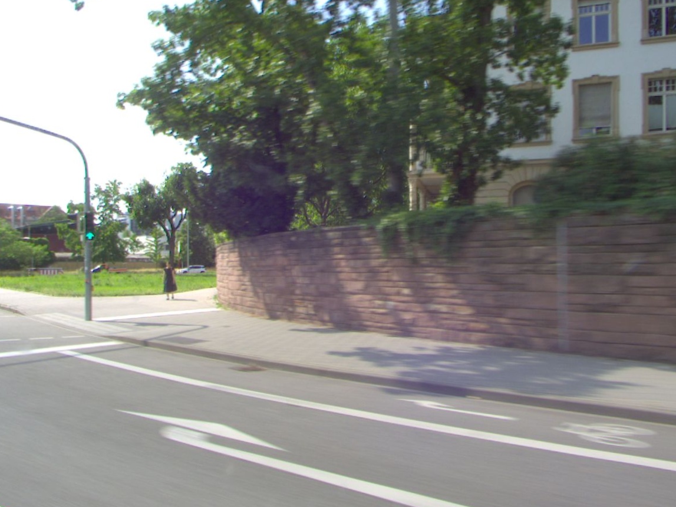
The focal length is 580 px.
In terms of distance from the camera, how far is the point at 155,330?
13763mm

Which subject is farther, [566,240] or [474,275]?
[474,275]

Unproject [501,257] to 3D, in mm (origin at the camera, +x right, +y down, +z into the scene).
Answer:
(2995, 71, 10759)

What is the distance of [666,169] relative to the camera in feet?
31.3

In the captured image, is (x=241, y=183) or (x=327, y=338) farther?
(x=241, y=183)

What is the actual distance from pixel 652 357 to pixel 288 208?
11875mm

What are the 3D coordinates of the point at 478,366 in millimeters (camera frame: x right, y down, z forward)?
(2153, 1680, 8973)

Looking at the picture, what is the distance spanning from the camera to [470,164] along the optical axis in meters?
16.6

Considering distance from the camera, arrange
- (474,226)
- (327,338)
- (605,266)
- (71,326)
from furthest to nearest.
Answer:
1. (71,326)
2. (327,338)
3. (474,226)
4. (605,266)

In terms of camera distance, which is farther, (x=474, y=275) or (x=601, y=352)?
(x=474, y=275)

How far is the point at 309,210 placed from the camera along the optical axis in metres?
48.2

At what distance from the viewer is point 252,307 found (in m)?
18.0

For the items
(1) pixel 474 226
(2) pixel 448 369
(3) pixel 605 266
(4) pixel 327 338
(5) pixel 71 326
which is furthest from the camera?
(5) pixel 71 326

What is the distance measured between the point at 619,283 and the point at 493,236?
7.49 ft

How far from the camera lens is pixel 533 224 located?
10.2 meters

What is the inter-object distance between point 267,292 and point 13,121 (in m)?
8.14

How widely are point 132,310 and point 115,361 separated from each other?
1045cm

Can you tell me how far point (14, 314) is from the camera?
18.8 m

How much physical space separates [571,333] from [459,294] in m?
2.19

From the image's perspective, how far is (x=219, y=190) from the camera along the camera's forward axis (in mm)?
17355

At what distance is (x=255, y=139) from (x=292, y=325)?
6.80 meters

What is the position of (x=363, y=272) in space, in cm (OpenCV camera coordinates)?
(57, 42, 1324)

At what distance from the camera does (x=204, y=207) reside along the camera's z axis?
58.4 ft
